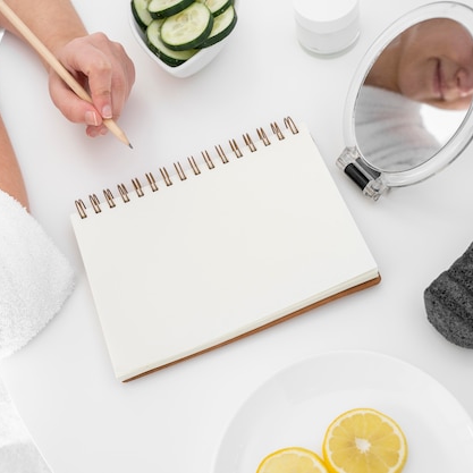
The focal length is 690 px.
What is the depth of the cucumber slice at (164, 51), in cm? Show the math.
Edge pixels: (147, 26), (187, 61)
Actual size ≈ 6.0 cm
Size in the image = √((187 - 147)² + (61 - 26)²) = 53 px
Distance from the camera = focal length × actual size / size in the image = 690 × 6.0 / 53 = 78.1 cm
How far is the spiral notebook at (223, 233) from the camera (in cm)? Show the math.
Edge pixels: (91, 295), (342, 196)
Actual size ≈ 28.3 cm
Size in the image = √((342 - 91)² + (295 - 196)²) = 270 px
Distance from the camera = focal length × actual size / size in the image = 690 × 28.3 / 270 = 72.3 cm
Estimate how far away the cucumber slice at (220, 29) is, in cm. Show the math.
Edge pixels: (232, 4), (211, 46)
Actual size ≈ 5.3 cm
Size in the image = √((232 - 211)² + (46 - 4)²) = 47 px
Distance from the camera = focal length × actual size / size in the image = 690 × 5.3 / 47 = 77.8 cm
